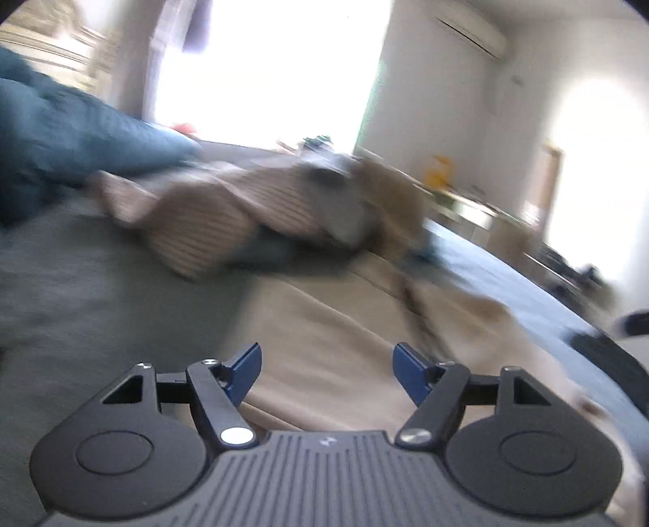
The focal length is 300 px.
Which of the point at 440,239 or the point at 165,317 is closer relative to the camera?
the point at 165,317

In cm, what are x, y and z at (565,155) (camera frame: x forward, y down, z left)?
(154.4, -88.4, -171.2)

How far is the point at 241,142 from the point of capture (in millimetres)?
2120

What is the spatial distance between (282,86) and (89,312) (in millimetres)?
2758

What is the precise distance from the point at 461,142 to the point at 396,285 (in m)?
2.444

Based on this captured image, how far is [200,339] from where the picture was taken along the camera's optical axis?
289mm

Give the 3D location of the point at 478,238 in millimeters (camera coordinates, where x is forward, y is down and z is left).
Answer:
(1872, -276, -1027)

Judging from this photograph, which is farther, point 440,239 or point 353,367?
point 440,239

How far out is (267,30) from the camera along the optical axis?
1.961 m

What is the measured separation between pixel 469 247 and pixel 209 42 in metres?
2.449

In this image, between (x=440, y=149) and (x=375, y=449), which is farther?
(x=440, y=149)

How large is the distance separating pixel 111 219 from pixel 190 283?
298 mm

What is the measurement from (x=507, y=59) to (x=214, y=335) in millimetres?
3207

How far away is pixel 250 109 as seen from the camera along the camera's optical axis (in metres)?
2.368

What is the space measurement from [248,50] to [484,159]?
2301 millimetres

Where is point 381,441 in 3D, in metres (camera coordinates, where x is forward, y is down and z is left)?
(0.059, 0.036, -0.012)

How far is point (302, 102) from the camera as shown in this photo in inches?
97.86

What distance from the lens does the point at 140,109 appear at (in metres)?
1.503

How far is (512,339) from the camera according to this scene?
41.0 cm

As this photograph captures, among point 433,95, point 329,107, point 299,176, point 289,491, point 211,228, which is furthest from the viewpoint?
point 329,107

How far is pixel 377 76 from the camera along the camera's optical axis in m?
1.959

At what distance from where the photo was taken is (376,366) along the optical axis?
0.307 metres

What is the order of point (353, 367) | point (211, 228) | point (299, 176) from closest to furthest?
point (353, 367)
point (211, 228)
point (299, 176)
